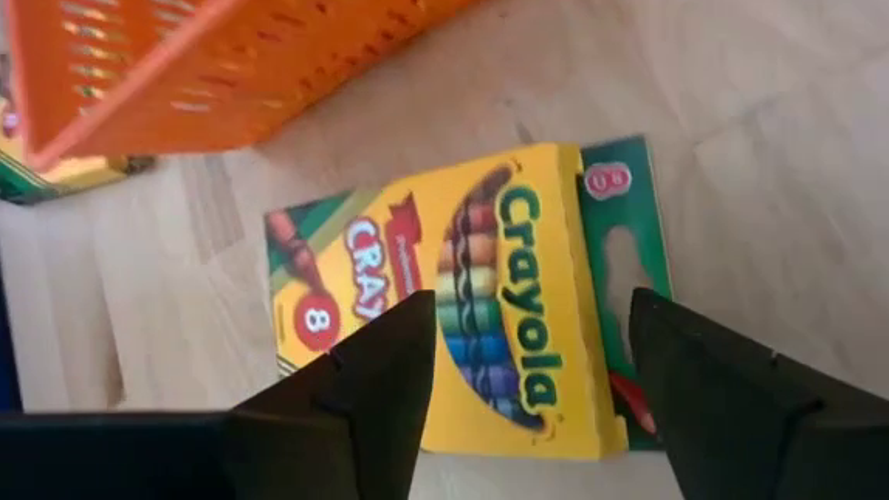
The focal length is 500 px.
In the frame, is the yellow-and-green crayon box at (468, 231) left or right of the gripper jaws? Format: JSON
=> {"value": "left"}
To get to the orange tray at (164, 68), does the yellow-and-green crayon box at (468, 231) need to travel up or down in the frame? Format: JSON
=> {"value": "up"}
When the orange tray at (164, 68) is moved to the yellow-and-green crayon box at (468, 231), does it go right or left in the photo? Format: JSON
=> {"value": "right"}
